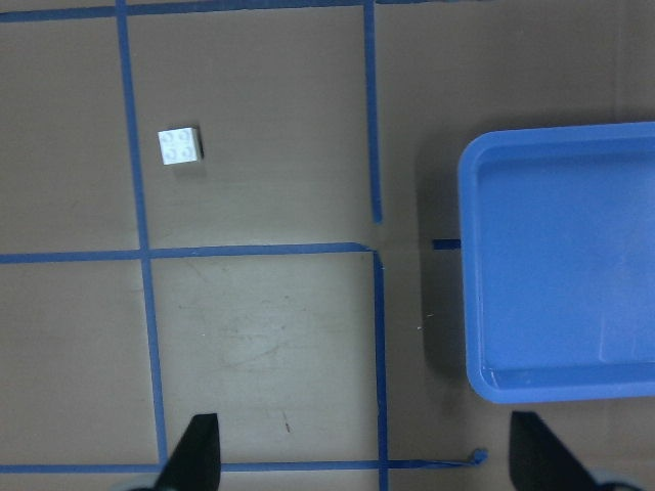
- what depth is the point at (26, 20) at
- Approximately 46.5 centimetres.
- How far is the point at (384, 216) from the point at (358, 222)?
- Approximately 2.7 centimetres.
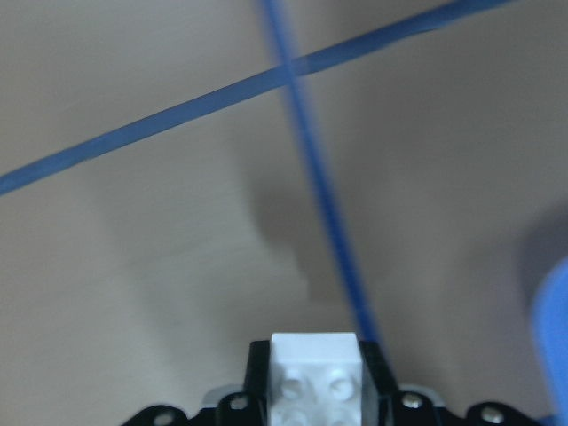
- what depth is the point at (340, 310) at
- Approximately 24.8 centimetres.
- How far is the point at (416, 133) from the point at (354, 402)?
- Approximately 15.1 centimetres.
